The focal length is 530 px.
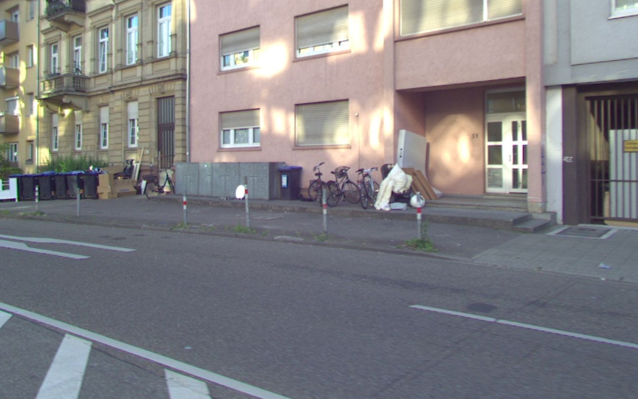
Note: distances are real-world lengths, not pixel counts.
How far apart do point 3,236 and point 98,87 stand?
1496 cm

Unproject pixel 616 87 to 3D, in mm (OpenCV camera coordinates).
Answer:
(6593, -2447, 12277)

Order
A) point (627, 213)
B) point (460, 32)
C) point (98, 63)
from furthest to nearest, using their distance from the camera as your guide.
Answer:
point (98, 63), point (460, 32), point (627, 213)

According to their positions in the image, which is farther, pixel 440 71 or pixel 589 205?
pixel 440 71

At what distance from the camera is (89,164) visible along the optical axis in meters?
21.9

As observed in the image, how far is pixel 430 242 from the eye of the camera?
31.6ft

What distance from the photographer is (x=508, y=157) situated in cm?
1510

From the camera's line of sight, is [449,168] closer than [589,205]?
No

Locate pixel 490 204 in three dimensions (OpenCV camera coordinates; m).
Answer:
(4.13, 0.09, 13.37)

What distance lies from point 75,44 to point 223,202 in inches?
626

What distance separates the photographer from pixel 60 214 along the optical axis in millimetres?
16075

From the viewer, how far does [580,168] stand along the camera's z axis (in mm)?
12639

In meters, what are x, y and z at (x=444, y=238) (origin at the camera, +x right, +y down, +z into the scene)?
(2.43, 0.72, 10.68)

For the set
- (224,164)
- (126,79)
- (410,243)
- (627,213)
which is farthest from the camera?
(126,79)

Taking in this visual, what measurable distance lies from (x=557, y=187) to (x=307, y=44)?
8.53 metres

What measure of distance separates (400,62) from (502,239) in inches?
234

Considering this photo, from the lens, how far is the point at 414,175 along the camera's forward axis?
48.7ft

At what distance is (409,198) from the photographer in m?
14.6

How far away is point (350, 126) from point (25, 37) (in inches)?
932

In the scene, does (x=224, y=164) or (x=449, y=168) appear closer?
(x=449, y=168)

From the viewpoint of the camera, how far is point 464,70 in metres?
13.5

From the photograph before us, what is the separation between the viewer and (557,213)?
41.8ft

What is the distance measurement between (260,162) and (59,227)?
7.02 metres
